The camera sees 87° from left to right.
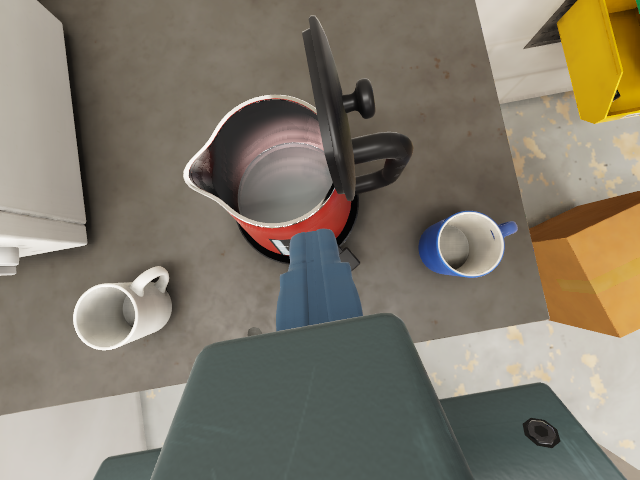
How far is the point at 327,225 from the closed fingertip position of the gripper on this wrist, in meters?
0.19

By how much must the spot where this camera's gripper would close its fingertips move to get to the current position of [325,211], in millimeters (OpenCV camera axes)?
(8, -29, 143)

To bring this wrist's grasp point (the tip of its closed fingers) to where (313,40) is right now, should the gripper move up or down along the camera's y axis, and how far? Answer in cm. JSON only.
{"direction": "up", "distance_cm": 11.6}

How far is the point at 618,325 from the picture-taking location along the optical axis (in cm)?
90.6

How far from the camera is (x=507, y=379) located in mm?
1334

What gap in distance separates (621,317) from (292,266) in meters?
1.15

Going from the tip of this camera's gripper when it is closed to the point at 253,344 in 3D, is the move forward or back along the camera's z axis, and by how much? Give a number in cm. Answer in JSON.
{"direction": "back", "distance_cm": 12.0}

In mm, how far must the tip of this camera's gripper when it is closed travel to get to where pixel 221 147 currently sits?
206

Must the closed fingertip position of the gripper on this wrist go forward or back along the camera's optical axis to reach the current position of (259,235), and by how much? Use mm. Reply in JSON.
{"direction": "forward", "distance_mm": 174}

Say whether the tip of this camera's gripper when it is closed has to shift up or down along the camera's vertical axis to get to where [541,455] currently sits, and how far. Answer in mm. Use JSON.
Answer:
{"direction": "down", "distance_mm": 28}

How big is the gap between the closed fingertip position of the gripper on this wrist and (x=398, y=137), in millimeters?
180

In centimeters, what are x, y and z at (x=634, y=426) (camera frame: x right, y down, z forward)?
(122.1, 72.4, 130.5)

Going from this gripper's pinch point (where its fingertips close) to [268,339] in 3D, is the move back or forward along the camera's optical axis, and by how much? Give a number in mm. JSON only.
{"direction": "back", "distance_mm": 120}

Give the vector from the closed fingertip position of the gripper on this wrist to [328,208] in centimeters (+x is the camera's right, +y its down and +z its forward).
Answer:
(1.1, -3.2, 14.4)

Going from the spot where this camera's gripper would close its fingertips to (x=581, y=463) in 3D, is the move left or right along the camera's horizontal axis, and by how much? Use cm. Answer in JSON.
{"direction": "right", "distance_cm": 3.9}

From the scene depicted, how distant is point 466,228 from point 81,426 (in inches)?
50.30

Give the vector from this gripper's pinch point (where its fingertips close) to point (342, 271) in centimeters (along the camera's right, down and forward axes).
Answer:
(1.1, 0.9, -4.4)

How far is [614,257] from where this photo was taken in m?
0.92

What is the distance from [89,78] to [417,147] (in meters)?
0.53

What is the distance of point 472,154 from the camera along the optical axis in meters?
0.50
